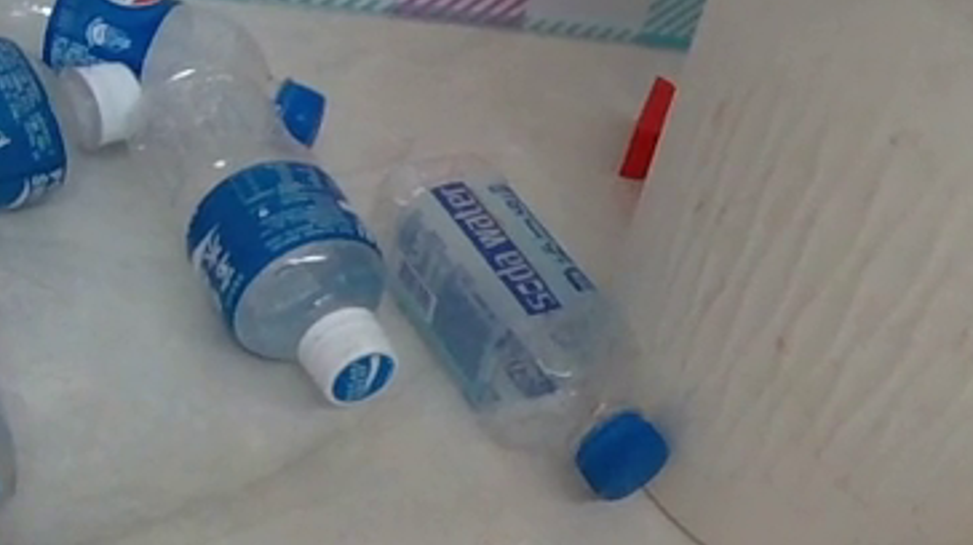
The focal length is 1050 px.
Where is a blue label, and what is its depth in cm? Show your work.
Pixel: (105, 20)
Edge pixels: (54, 10), (150, 44)
Size in pixels = sqrt((150 - 54)^2 + (44 - 10)^2) = 102 px
True size ≈ 4.1 cm
Distance = focal length * true size / size in pixels = 1050 * 4.1 / 102 = 42.2 cm
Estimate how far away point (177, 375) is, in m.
0.392
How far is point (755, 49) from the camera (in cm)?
31.5
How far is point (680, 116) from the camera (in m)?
0.368
